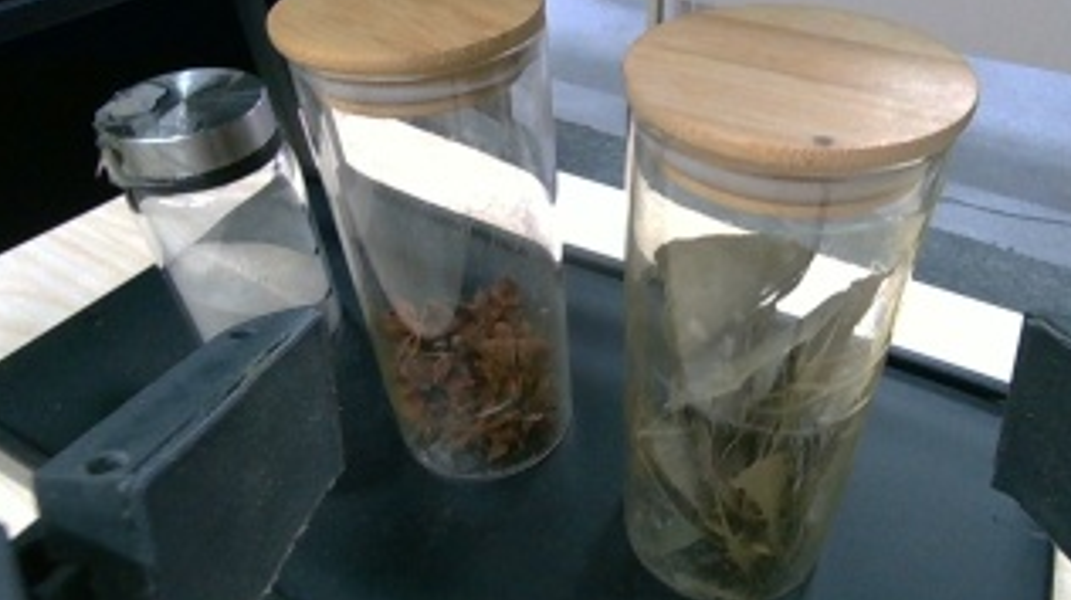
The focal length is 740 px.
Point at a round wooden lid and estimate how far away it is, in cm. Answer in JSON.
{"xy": [794, 89], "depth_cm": 13.5}
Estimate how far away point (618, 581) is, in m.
0.229
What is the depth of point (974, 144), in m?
1.747
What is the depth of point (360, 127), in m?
0.174
